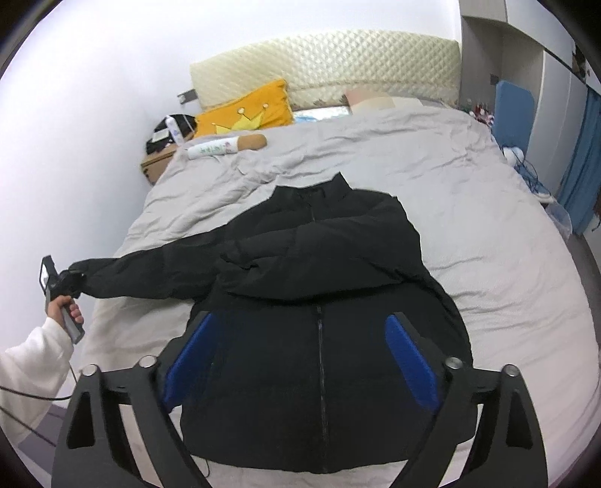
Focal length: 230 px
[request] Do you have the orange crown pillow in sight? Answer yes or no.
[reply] Yes
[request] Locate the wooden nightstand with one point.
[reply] [158, 164]
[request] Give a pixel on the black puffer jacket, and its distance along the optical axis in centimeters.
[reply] [318, 285], 43.9 centimeters
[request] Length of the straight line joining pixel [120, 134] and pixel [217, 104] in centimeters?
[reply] 70.5
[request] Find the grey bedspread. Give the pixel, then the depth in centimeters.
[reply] [432, 180], 67.1 centimeters
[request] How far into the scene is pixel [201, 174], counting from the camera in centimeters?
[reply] 93.7
